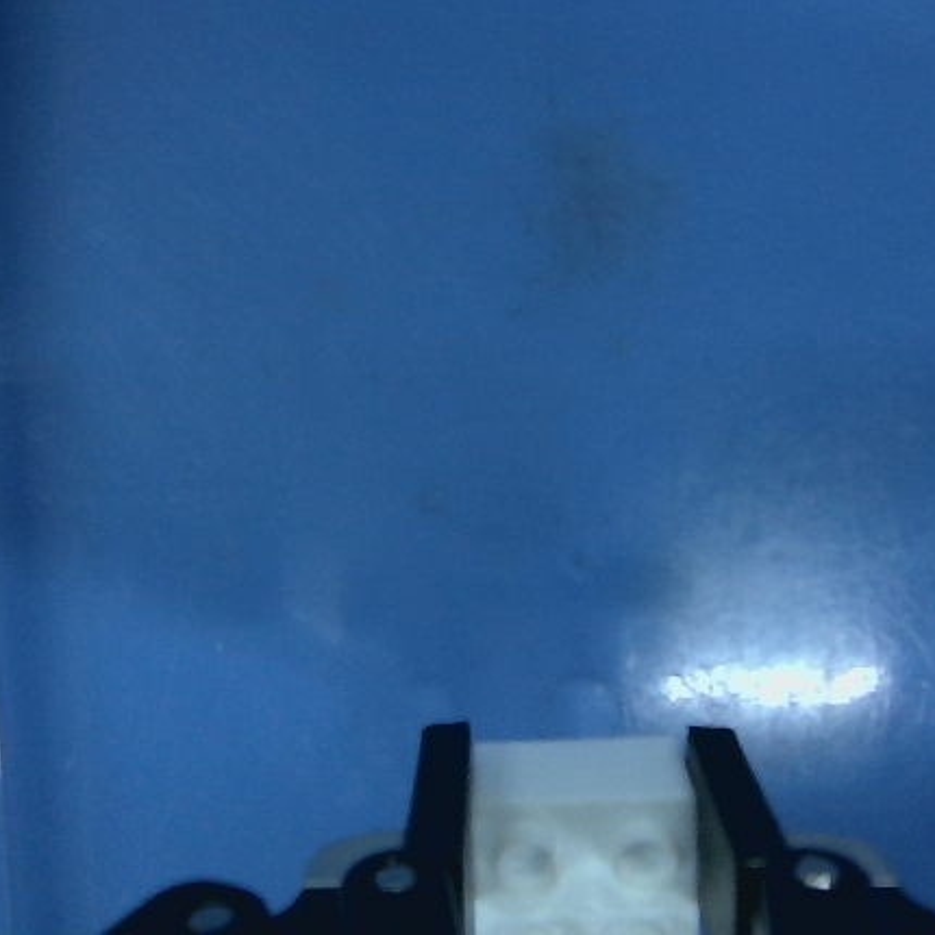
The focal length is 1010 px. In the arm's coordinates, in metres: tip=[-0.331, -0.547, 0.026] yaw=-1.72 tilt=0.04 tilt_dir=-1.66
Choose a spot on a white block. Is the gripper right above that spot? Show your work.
White block: pixel (583, 831)
Going straight down, the gripper lands at: (587, 778)
Gap right in the picture ≈ -0.004 m
Gap up in the picture ≈ 0.004 m
Picture right, in the arm's axes = (cos(yaw), sin(yaw)) = (cos(-1.72), sin(-1.72)) = (-0.149, -0.989)
Picture up, in the arm's axes = (-sin(yaw), cos(yaw)) = (0.989, -0.149)
Move = gap right · picture right + gap up · picture up = -0.004 · (-0.149, -0.989) + 0.004 · (0.989, -0.149) = (0.005, 0.003) m
New position = tip + move = (-0.331, -0.547) + (0.005, 0.003) = (-0.326, -0.544) m
Distance to move = √(0.005² + 0.003²) = 0.006 m
Lined up (within 0.02 m)? 0.006 < 0.02, so yes
